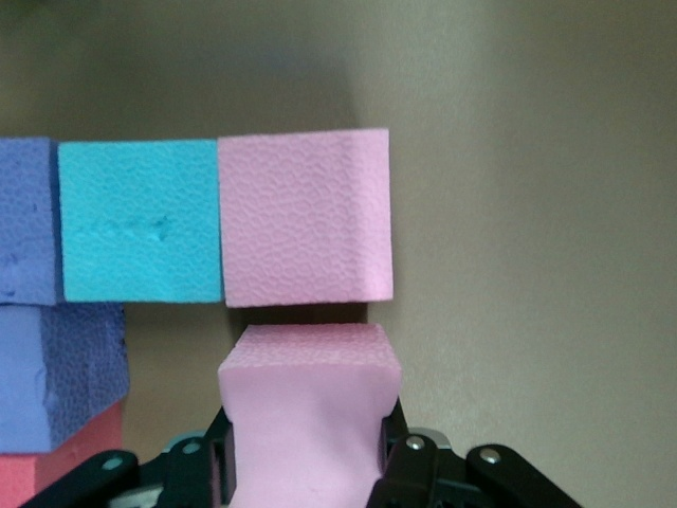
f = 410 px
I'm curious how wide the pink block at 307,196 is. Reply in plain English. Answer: The pink block at 307,196 measures 0.060 meters across.
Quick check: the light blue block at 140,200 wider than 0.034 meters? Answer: Yes
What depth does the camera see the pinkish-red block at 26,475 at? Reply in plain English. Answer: The pinkish-red block at 26,475 sits 0.157 meters from the camera.
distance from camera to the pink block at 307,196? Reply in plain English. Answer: From where the picture was taken, the pink block at 307,196 is about 0.143 meters away.
